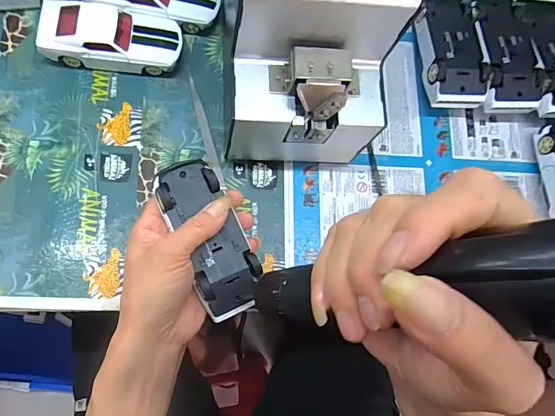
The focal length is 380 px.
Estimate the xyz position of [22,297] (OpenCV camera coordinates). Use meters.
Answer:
(-0.222, 0.078, 0.303)

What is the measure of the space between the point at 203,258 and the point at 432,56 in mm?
307

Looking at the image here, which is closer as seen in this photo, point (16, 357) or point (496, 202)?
point (496, 202)

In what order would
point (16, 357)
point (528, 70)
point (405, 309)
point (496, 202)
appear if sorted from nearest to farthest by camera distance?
point (405, 309)
point (496, 202)
point (528, 70)
point (16, 357)

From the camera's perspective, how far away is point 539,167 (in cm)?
43.1

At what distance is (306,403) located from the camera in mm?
518

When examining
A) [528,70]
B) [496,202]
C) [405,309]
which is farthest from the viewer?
[528,70]

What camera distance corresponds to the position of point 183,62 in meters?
0.395

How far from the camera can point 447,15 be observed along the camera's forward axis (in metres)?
0.439

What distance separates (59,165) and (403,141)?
33.9 centimetres

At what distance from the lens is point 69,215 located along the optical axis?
1.080 feet

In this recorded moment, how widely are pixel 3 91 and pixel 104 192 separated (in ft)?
0.451

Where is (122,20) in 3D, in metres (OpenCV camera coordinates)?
(-0.147, -0.175, 0.363)

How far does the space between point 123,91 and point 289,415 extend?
45.5 centimetres

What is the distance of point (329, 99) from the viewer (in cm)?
31.2

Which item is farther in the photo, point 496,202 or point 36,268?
point 36,268

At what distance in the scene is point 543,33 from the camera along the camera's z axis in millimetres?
452

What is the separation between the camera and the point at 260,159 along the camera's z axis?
1.261ft

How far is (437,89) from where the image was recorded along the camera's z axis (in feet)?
1.339

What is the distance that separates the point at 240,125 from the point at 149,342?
0.719 feet

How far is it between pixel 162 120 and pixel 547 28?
1.335 ft

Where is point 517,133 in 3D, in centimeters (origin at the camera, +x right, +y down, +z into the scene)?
(24.7, -7.5, 45.0)
